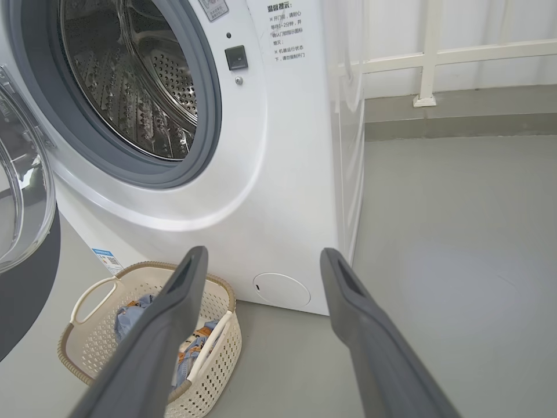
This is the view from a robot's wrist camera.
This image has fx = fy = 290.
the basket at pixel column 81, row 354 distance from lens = 45.5 cm
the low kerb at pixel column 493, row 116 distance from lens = 89.0 cm
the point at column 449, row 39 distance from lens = 92.7 cm
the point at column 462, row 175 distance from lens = 79.9 cm
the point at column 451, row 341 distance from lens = 46.9 cm
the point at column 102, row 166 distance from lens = 45.6 cm
